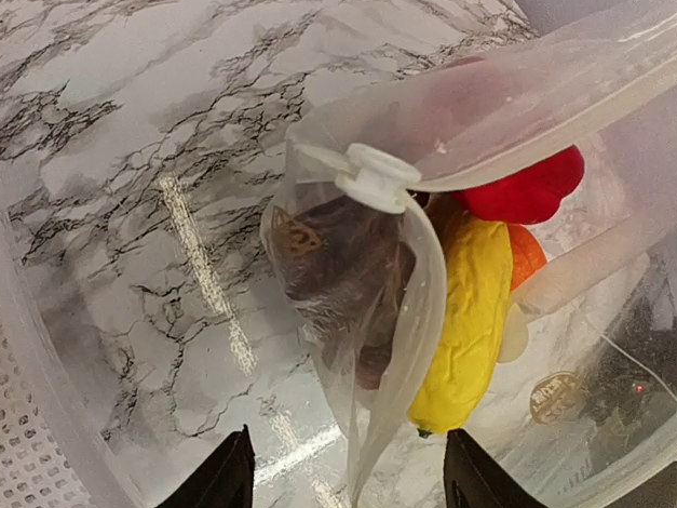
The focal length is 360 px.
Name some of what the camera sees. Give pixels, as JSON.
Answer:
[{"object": "zipper", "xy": [377, 179]}]

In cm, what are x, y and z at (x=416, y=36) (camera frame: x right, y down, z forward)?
(8.0, -22.6, 32.8)

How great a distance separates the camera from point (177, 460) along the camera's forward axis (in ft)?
0.62

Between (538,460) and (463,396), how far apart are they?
0.25 metres

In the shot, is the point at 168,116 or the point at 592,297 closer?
the point at 168,116

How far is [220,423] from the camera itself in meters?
0.20

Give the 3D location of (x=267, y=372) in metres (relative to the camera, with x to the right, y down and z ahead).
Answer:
(-0.046, 0.075, 0.221)

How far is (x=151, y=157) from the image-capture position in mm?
222

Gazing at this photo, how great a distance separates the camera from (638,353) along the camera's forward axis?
13.31 inches

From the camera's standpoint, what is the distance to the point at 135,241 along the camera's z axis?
0.687 ft

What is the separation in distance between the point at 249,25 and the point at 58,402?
32.0 cm

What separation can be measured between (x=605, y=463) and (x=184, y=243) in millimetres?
498

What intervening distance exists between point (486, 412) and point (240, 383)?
20.0 centimetres

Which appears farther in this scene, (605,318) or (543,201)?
(605,318)

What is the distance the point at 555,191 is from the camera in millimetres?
150

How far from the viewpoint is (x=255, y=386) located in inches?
8.52

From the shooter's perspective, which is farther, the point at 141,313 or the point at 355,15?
the point at 355,15

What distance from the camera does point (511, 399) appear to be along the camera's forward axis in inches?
10.96
